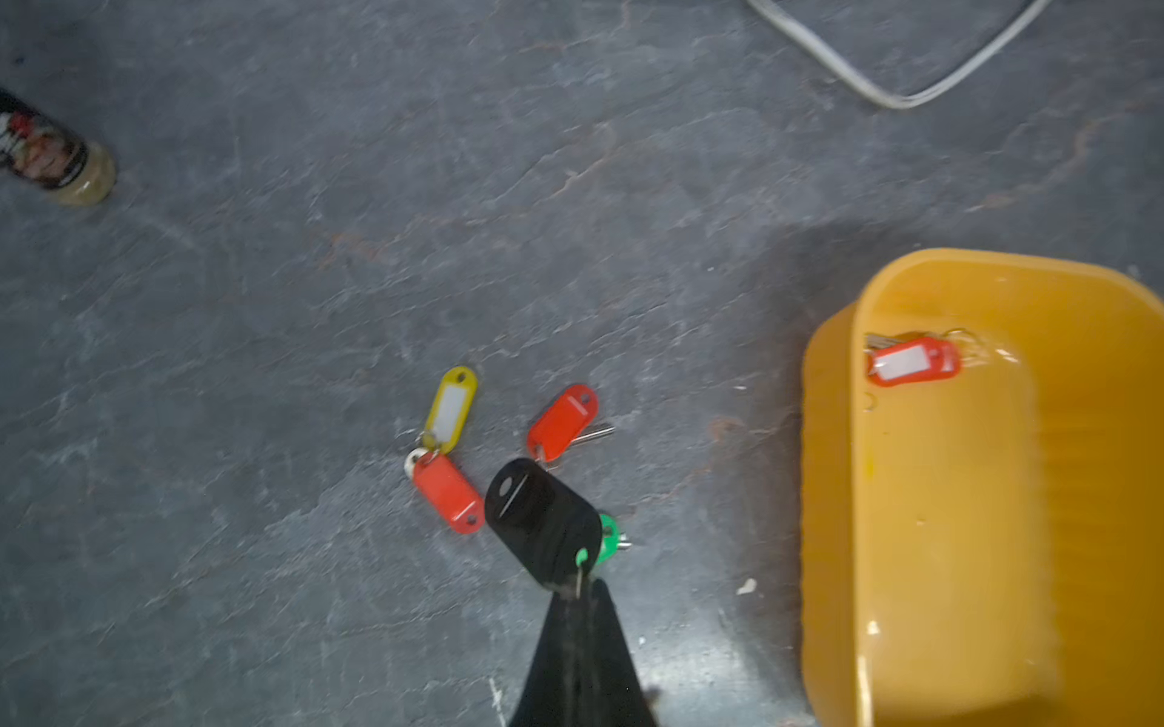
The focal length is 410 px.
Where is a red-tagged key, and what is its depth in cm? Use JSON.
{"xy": [434, 473], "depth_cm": 22.3}
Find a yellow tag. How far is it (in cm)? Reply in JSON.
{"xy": [458, 382], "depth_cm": 23.9}
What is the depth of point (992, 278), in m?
0.202
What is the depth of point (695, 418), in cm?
24.1
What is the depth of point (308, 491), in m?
0.228
